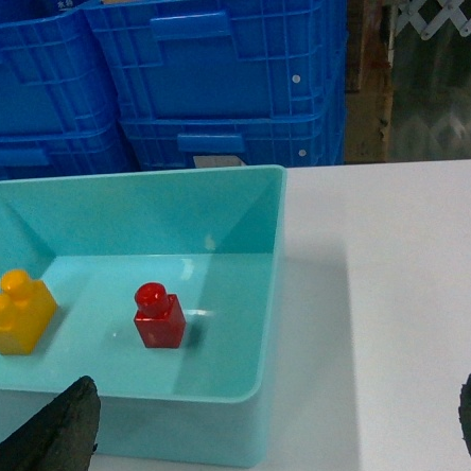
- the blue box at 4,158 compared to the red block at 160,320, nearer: The red block
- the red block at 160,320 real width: 3.9 cm
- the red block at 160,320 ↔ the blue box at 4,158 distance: 55.2 cm
